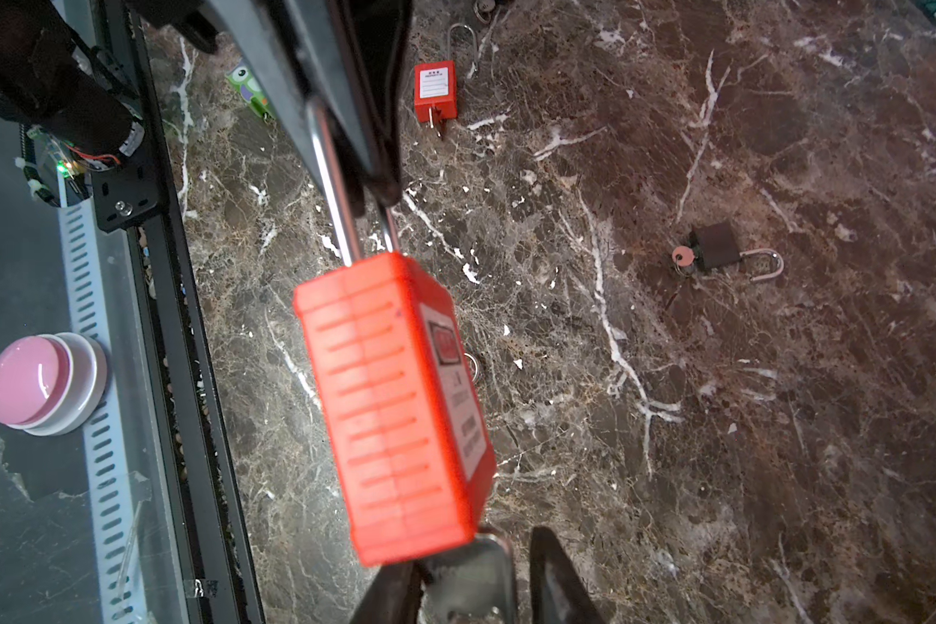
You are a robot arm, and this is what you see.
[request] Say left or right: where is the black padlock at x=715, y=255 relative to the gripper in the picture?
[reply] right
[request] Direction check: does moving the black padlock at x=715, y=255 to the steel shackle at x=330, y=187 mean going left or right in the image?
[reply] left
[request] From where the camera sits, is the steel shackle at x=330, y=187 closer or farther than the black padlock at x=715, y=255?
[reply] closer
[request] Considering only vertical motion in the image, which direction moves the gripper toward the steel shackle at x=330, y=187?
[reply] up
